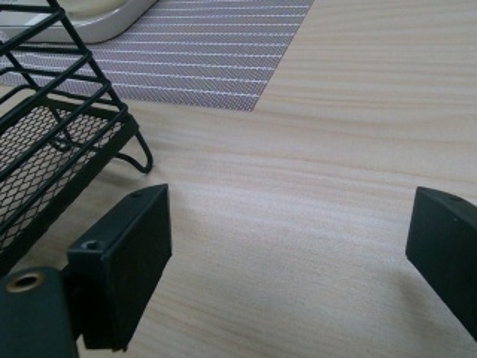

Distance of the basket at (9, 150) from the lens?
20.3 centimeters
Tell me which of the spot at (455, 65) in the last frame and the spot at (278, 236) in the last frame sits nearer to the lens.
the spot at (278, 236) in the last frame
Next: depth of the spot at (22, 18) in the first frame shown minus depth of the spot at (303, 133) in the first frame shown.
14.9 centimeters
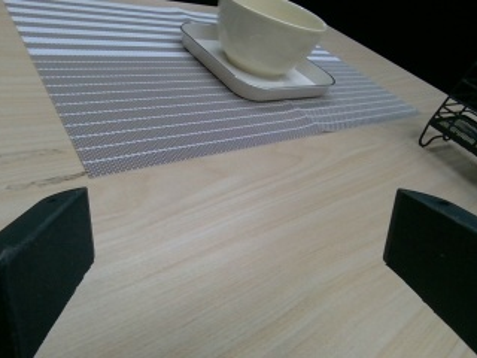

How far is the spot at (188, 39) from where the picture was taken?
34.7 centimeters
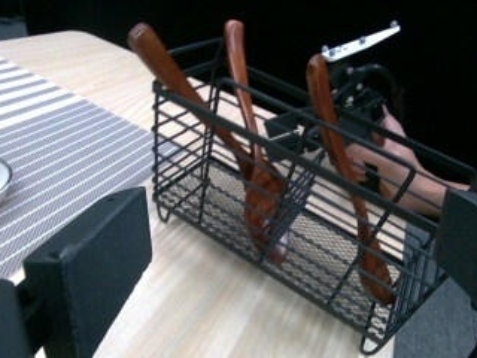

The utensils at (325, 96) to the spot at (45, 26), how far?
163.0 centimeters
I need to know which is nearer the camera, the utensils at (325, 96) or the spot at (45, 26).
the utensils at (325, 96)
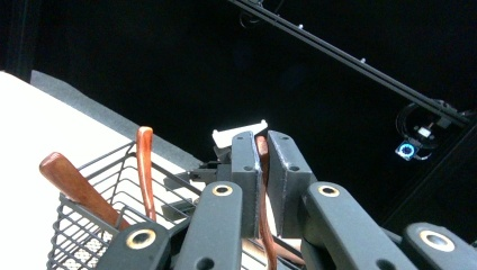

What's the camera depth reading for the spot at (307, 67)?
114.6 centimeters
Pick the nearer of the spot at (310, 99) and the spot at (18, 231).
the spot at (18, 231)
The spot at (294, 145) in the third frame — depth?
31.8 centimeters
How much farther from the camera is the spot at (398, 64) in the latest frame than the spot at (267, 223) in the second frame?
85.9 centimeters
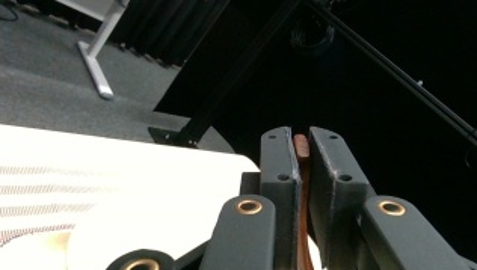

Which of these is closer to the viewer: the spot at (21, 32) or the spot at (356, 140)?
the spot at (356, 140)
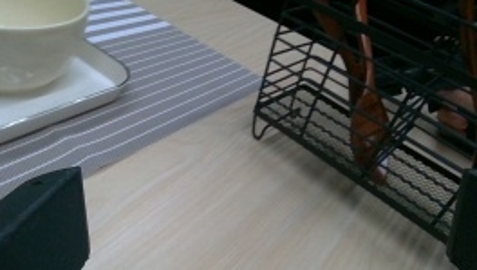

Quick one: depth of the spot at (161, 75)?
38.6 centimeters
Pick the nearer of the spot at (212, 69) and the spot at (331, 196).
the spot at (331, 196)
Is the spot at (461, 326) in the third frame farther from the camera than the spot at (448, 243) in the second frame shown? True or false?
true
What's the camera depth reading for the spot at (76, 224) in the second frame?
7.9 centimeters
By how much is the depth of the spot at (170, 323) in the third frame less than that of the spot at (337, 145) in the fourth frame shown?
105.1 centimeters
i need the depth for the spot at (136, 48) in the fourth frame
128.9 centimeters
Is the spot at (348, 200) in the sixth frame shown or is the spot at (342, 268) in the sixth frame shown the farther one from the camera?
the spot at (348, 200) in the sixth frame shown
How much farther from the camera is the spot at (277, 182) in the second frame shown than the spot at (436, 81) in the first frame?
8.5 centimeters
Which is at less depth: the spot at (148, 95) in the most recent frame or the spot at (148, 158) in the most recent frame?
the spot at (148, 158) in the most recent frame
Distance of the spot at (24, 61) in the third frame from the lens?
45.6 centimeters
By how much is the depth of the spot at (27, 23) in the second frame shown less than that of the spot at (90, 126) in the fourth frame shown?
16.0 centimeters
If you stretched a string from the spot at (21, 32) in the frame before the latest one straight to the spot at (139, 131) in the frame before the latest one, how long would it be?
80.8 centimeters
